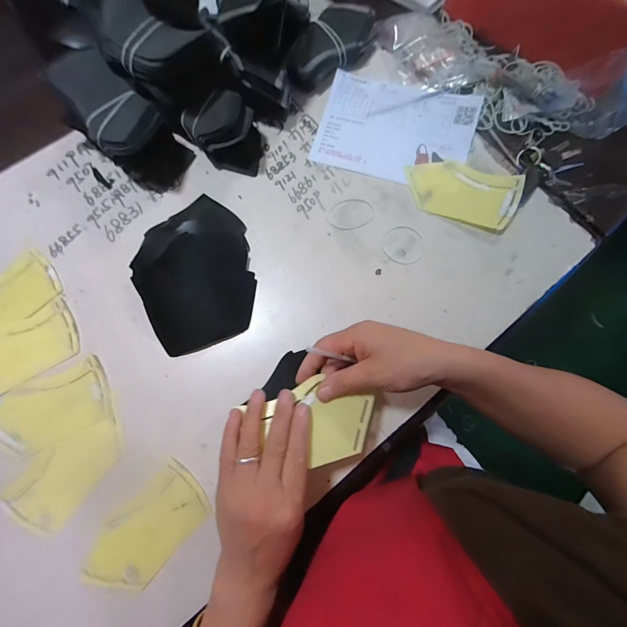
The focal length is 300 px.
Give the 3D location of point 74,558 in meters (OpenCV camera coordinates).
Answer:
(-0.243, 0.249, 0.307)

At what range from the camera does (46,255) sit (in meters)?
0.380

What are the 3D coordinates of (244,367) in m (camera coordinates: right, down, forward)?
(-0.082, 0.064, 0.358)

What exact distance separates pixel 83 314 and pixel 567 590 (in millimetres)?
485

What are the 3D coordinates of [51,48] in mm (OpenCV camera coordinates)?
(-378, -383, 436)

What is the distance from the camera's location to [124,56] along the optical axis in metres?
0.345

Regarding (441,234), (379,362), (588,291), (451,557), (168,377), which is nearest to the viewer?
(451,557)

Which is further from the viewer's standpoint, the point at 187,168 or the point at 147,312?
the point at 187,168

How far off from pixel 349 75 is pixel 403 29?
0.121 m

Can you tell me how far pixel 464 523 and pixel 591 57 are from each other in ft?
1.904

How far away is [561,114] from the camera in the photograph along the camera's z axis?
0.433 metres

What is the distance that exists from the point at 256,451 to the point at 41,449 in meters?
0.261

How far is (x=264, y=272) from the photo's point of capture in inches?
15.06

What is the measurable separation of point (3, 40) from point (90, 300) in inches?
18.34

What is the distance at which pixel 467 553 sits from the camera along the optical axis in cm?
19.1

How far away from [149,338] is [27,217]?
0.236 meters

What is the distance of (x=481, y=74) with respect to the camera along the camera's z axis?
1.405 ft

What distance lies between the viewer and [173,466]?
0.332 m

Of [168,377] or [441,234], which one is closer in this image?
[168,377]

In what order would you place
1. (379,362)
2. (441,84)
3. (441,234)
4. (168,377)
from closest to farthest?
(379,362)
(168,377)
(441,234)
(441,84)

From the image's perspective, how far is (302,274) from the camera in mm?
383

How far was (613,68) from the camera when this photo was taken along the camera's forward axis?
15.12 inches

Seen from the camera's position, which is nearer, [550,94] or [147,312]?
[147,312]
